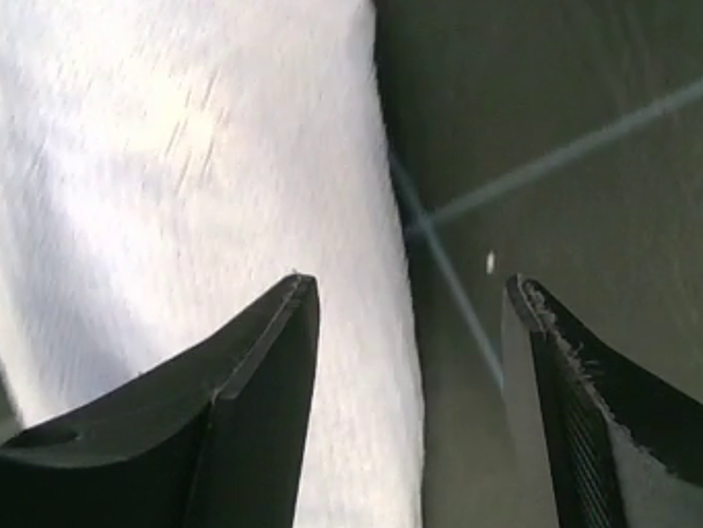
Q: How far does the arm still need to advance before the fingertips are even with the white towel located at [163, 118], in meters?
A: 0.107
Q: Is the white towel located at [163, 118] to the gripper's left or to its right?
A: left
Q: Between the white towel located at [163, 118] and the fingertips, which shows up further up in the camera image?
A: the white towel located at [163, 118]
